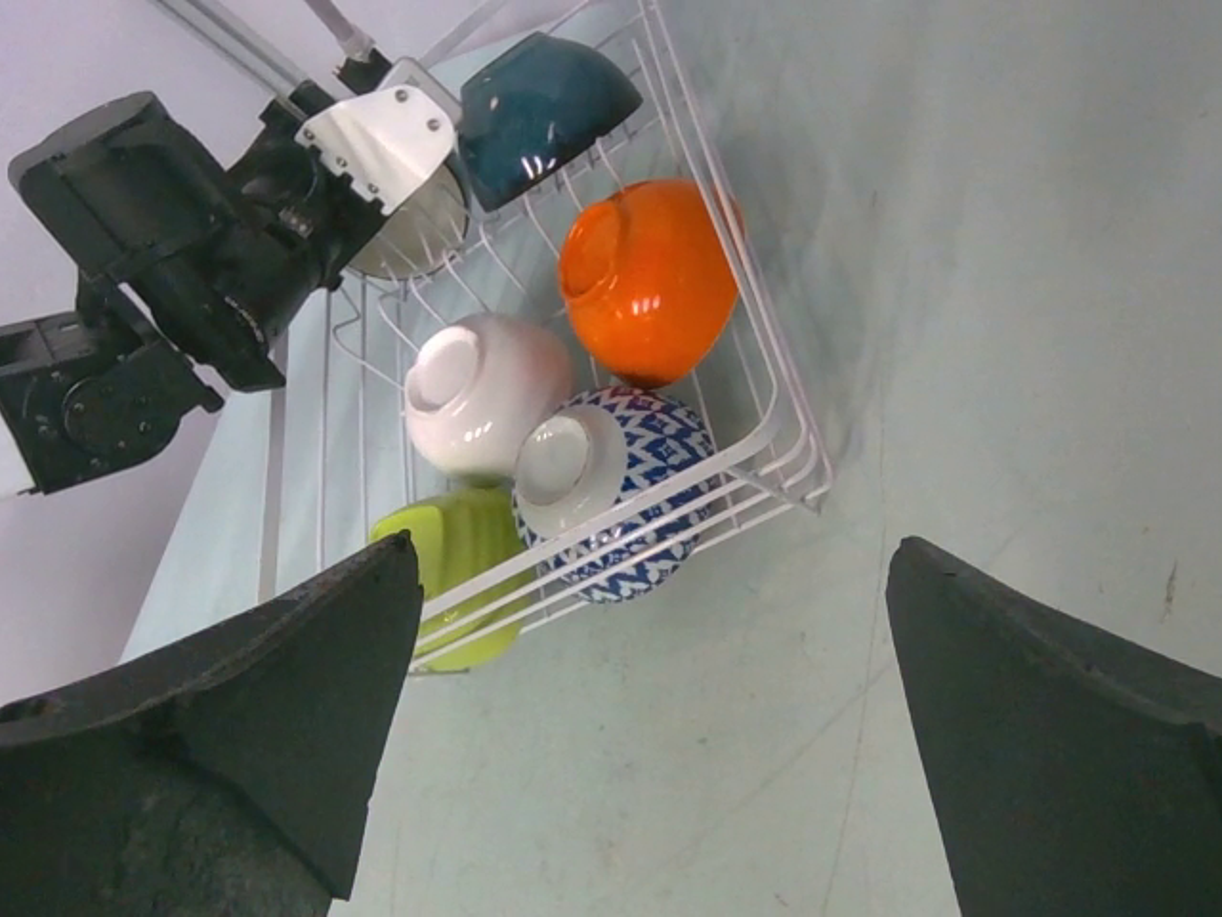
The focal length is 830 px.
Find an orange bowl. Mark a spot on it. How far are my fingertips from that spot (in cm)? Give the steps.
Where the fingertips would meet: pixel (651, 552), depth ≈ 14.9 cm
Orange bowl: pixel (644, 272), depth ≈ 40.2 cm
Ahead = object depth − fingertip depth = 40.2 − 14.9 = 25.3 cm
Right of the fingertips ≈ -0.6 cm
Down from the fingertips ≈ -10.8 cm
Distance = √(ahead² + right² + down²) = √(25.3² + (-0.6)² + (-10.8)²) = 27.5 cm
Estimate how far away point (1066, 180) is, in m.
0.390
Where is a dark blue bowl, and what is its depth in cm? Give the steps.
Position in the image: (548, 96)
Opposite edges: (463, 161), (604, 57)
Size in the image = √((604 − 463)² + (161 − 57)²) = 175 px
True size ≈ 10.4 cm
Depth = focal length × true size / size in the image = 830 × 10.4 / 175 = 49.3 cm
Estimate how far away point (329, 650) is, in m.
0.108
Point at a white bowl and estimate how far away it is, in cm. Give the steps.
Position in the image: (487, 377)
Opposite edges: (431, 461), (528, 324)
Size in the image = √((528 − 431)² + (461 − 324)²) = 168 px
True size ≈ 9.7 cm
Depth = focal length × true size / size in the image = 830 × 9.7 / 168 = 47.9 cm
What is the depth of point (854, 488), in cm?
39.3
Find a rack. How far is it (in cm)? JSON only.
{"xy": [340, 447], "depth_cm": 65.1}
